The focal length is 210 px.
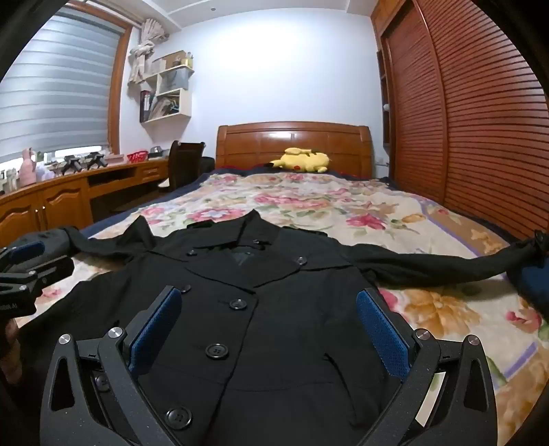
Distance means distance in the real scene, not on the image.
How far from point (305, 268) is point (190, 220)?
1.541ft

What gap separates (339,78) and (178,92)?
1.60 metres

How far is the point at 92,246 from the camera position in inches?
16.08

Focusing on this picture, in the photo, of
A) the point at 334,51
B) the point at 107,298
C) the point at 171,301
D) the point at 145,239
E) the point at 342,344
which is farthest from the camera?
the point at 334,51

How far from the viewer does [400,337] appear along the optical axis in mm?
61

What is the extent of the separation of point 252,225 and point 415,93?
53.26 inches

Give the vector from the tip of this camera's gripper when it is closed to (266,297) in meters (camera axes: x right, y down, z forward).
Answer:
(-0.005, 0.066, 0.167)

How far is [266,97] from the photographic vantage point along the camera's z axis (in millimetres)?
1779

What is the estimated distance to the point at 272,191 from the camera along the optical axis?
1211mm

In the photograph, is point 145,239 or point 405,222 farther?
point 405,222

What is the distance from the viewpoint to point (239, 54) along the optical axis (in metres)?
1.64

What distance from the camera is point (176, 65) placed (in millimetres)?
1593

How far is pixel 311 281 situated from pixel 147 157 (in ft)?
7.46

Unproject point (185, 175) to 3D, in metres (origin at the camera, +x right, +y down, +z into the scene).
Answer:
(-0.612, -0.388, 1.449)

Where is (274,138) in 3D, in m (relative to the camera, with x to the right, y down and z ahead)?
(0.056, -0.818, 1.815)

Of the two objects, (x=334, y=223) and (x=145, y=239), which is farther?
(x=334, y=223)

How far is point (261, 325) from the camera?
0.771ft

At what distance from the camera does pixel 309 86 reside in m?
1.68

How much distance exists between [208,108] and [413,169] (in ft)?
6.41

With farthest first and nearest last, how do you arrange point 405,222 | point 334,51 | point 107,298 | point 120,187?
1. point 334,51
2. point 120,187
3. point 405,222
4. point 107,298

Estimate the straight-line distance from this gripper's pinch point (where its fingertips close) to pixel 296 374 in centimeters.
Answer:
9.4

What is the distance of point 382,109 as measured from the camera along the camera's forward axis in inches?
63.51

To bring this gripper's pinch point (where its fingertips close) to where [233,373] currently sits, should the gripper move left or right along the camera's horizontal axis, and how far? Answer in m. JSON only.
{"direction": "left", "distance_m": 0.033}

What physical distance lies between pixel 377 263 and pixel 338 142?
169.9cm

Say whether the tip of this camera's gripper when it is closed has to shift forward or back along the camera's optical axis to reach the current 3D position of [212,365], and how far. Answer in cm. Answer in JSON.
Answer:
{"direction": "forward", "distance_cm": 3.8}

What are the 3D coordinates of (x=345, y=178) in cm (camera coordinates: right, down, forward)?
(61.0, -38.4, 156.2)
